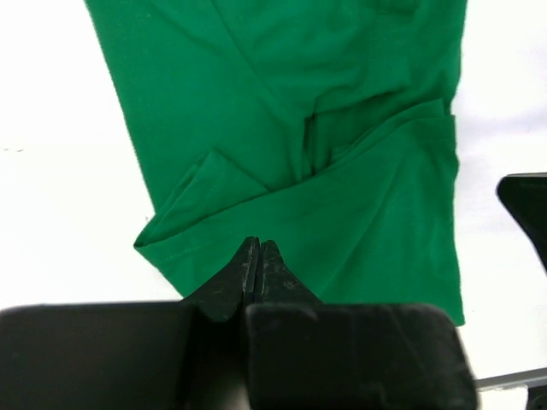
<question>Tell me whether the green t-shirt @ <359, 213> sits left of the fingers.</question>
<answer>Nope.</answer>
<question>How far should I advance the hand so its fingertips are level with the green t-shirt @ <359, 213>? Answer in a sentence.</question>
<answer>Depth-wise, along the approach, the green t-shirt @ <359, 213> lies in front of the fingers by 0.06 m.</answer>
